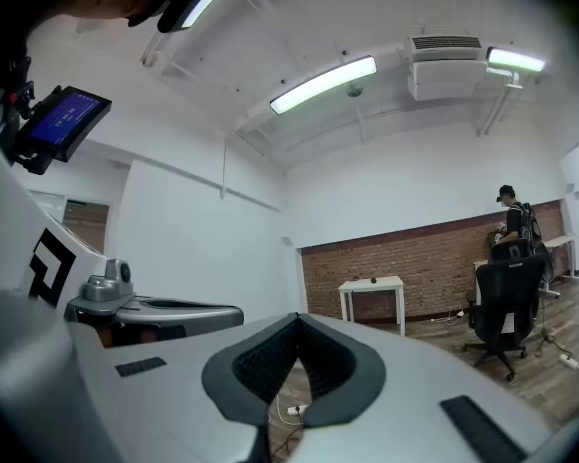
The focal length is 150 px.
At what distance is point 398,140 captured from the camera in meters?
2.05

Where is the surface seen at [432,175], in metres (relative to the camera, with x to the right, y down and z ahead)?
(2.195, -0.903, 1.722)

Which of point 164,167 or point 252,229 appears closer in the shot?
point 164,167

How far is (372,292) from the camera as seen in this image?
84.39 inches

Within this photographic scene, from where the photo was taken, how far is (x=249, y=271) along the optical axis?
196.9cm

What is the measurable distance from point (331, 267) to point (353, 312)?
0.88 m

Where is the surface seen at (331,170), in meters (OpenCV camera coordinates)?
(0.774, -1.146, 2.664)

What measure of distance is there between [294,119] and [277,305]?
307.2 cm

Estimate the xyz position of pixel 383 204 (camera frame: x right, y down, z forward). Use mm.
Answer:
(1463, -436, 2111)

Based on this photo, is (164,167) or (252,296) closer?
(164,167)

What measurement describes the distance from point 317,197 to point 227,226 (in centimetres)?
168.2

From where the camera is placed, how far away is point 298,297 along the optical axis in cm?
256.4

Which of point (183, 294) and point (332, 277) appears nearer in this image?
point (183, 294)

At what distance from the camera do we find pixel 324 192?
2.68m

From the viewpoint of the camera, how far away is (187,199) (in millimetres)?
1432

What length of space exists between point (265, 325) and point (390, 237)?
258.2cm

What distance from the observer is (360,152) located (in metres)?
2.40

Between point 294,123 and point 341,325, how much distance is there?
9.563 feet

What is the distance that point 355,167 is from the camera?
2.43 metres

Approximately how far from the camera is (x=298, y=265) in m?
2.79

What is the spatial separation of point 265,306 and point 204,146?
2339mm
